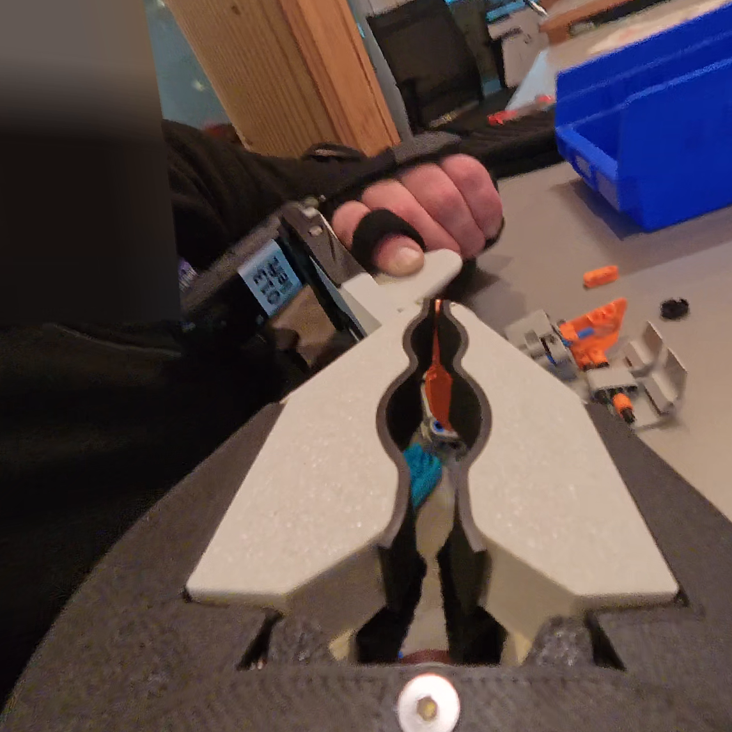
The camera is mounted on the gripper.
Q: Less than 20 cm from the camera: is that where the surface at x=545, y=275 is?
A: no
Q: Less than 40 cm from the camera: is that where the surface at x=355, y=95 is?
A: no
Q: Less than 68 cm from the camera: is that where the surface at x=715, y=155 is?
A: yes
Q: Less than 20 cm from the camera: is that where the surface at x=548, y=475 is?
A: yes
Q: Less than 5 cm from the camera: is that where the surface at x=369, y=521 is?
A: no
